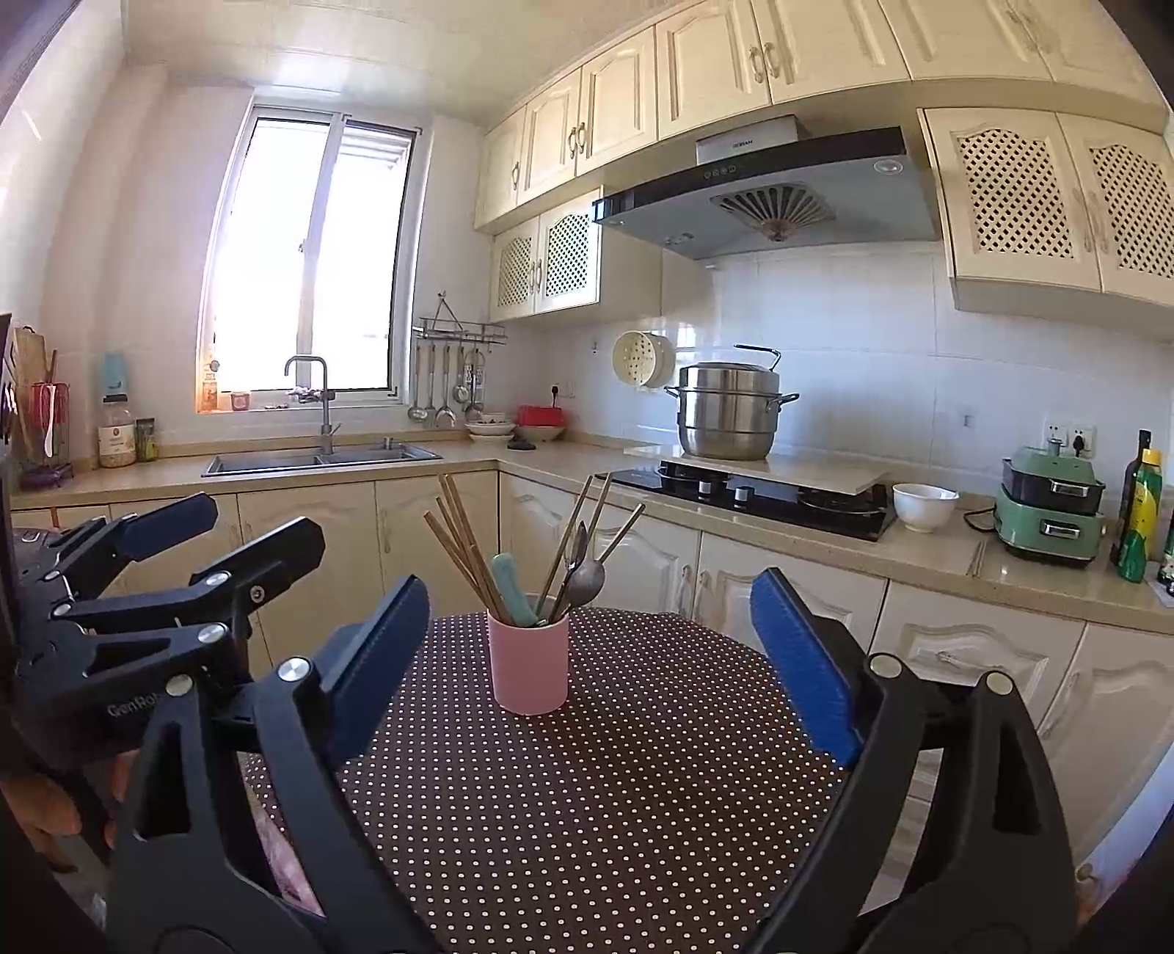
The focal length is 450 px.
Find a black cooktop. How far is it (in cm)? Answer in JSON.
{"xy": [845, 514], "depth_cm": 87.6}
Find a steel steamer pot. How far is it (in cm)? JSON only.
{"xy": [727, 415], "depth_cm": 109.2}
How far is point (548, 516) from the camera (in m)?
1.314
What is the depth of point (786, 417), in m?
1.319
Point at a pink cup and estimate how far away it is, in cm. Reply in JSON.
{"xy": [527, 660], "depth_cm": 39.4}
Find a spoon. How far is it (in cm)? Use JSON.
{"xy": [446, 419], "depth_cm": 190.1}
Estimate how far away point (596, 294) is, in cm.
147.1
